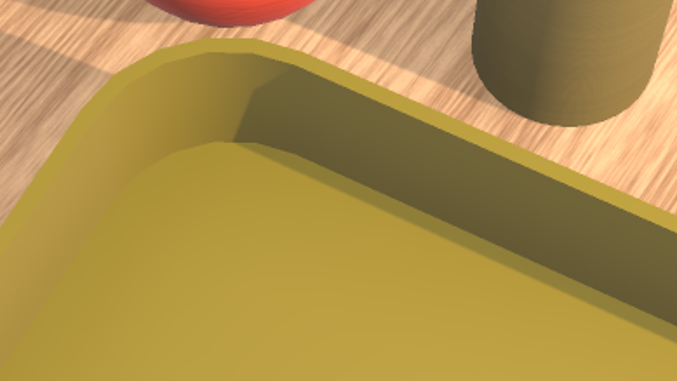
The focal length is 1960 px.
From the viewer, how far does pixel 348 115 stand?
460 mm

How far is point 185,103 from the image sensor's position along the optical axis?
470 millimetres

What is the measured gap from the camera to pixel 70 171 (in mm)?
444

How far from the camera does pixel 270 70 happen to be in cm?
45.9

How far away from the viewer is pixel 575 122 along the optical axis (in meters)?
0.49
